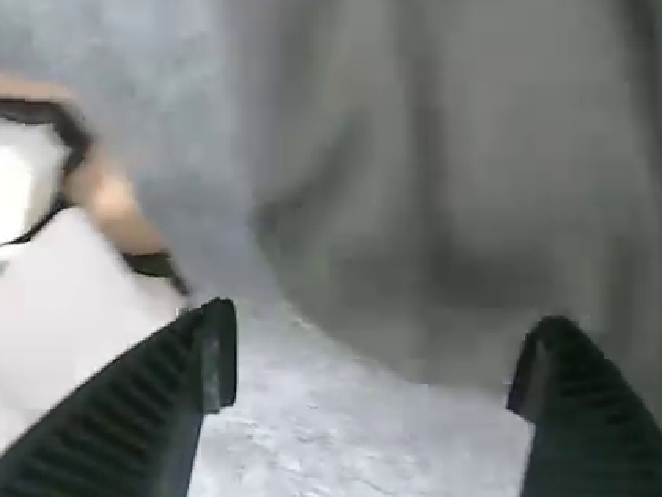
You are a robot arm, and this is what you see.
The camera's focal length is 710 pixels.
<question>Which has the larger depth value, pixel column 77, row 326 or pixel column 497, row 147?</question>
<answer>pixel column 77, row 326</answer>
<question>Which one is more in the foreground, pixel column 189, row 387 or pixel column 52, row 393?</question>
<answer>pixel column 189, row 387</answer>
<question>I'd like the distance from the camera to pixel column 458, row 187. (in metres) Number only.</question>
<answer>0.163</answer>
<question>Where along the depth axis is pixel column 104, row 494, counting from the camera, in metres? Number only.</question>
<answer>0.087</answer>
